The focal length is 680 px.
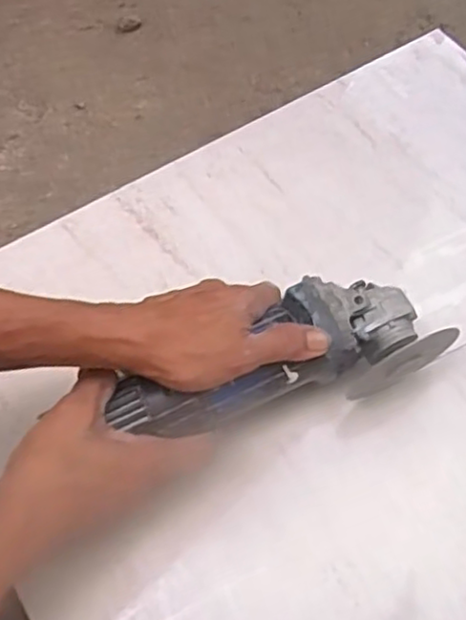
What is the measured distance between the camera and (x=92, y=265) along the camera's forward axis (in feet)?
1.94

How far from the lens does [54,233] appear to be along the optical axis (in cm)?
60.5

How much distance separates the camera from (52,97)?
696 mm

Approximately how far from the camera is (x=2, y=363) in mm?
385

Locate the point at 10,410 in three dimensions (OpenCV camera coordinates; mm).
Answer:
(-163, 72, 533)

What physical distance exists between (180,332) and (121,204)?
0.766ft

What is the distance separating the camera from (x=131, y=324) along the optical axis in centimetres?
40.7

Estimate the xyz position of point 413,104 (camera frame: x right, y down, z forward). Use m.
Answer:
(0.183, -0.210, 0.657)

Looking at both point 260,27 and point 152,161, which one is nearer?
point 152,161

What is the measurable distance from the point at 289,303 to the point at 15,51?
46.5 cm

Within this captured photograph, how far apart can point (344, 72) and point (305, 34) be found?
0.07 metres

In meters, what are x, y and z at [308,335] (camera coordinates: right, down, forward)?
(0.051, 0.016, 0.447)

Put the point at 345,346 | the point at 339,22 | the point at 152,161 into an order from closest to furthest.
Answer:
the point at 345,346, the point at 152,161, the point at 339,22

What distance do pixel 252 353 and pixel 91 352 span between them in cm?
9.6

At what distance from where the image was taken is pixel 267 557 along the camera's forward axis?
47.7cm

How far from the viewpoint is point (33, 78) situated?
710 millimetres

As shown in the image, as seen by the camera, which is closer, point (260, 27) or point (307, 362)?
point (307, 362)

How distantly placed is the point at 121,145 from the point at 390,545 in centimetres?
43.1

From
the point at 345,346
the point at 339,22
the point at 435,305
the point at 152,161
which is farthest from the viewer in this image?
the point at 339,22

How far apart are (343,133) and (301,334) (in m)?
0.28

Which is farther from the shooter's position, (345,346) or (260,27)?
(260,27)

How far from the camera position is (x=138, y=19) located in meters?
0.75

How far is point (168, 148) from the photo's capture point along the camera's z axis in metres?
0.65
